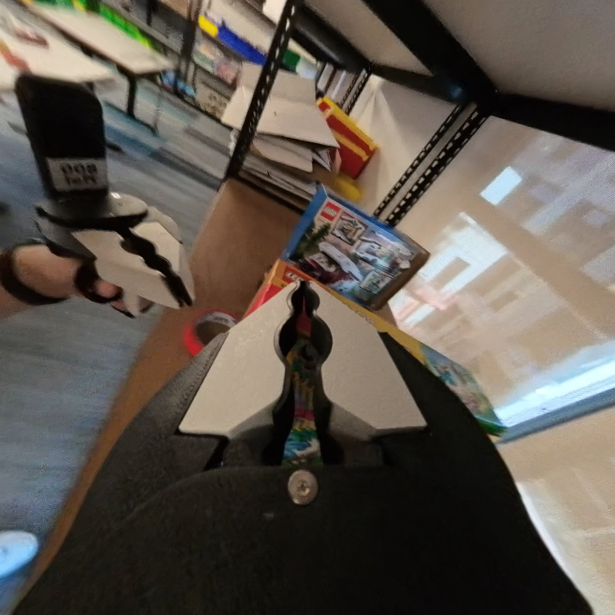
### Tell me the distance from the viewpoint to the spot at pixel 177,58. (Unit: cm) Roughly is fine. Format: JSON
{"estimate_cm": 460}

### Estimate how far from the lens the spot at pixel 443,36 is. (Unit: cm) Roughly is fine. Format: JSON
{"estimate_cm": 64}

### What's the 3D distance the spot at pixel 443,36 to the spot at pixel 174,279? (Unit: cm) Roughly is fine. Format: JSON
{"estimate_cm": 91}

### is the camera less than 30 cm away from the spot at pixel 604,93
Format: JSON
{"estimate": false}

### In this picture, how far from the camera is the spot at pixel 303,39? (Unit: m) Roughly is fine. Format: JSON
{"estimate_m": 2.53}

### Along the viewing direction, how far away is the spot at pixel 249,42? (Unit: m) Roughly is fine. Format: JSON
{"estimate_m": 4.72}

